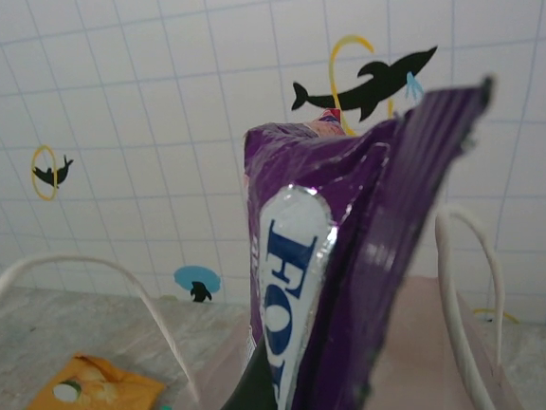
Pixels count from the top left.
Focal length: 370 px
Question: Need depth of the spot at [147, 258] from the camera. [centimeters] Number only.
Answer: 66.9

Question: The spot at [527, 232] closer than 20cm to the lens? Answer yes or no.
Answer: No

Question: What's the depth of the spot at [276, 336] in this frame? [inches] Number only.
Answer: 2.8

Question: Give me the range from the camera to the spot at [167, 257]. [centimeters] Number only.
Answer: 65.6

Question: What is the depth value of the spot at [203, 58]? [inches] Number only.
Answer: 19.1

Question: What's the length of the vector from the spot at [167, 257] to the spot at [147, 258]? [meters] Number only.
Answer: 0.042

